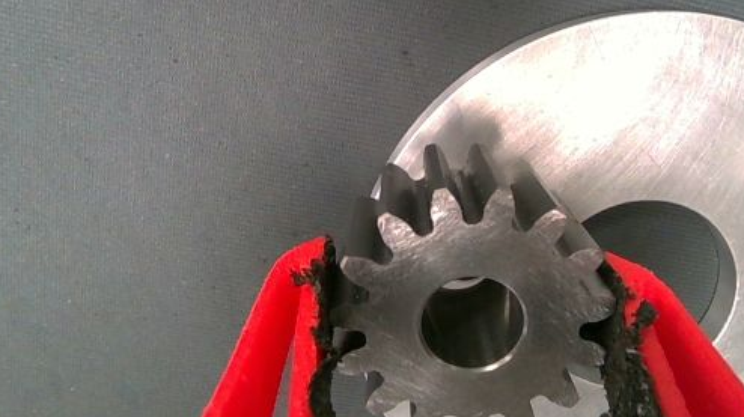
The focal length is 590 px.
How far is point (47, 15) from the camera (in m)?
0.122
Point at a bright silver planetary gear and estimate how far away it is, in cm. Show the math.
Position in the image: (472, 268)
Edges: (346, 276), (606, 315)
Apparent size = sqrt((606 - 346)^2 + (315 - 276)^2) = 263 px
Actual size: about 3.8 cm
Depth = focal length * actual size / apparent size = 590 * 3.8 / 263 = 8.5 cm
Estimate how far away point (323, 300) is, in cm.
8.2
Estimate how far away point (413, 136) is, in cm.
12.8
